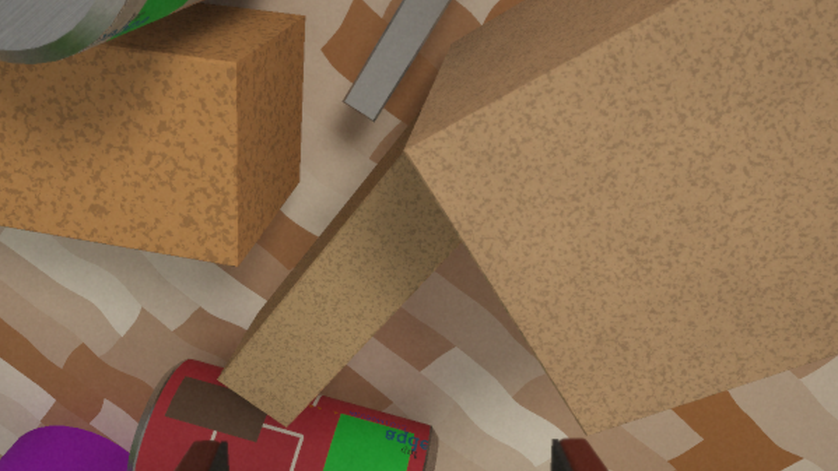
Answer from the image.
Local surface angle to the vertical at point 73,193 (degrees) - 90°
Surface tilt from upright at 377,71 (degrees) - 90°
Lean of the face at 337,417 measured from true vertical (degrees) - 6°
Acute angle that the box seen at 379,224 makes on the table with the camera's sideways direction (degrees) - 53°
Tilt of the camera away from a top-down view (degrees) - 28°
